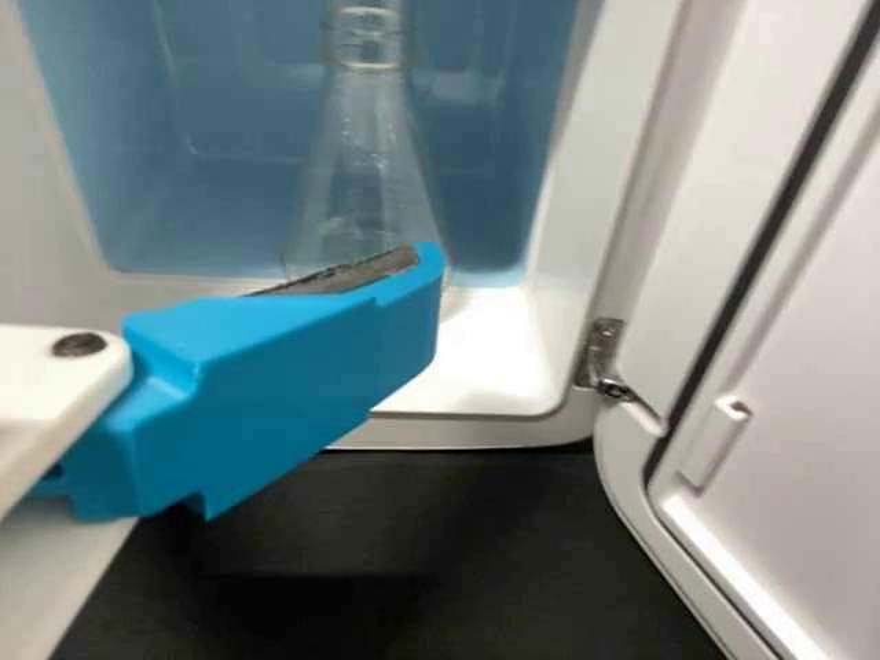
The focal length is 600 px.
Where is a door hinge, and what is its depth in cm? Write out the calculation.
Position in the image: (597, 374)
Edge pixels: (594, 320), (606, 399)
Size in pixels = √((606 - 594)² + (399 - 320)²) = 80 px
Real size ≈ 2.8 cm
Depth = focal length · real size / size in pixels = 600 · 2.8 / 80 = 21.0 cm
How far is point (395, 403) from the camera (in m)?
0.244
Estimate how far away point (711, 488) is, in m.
0.192
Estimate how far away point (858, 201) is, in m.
0.132
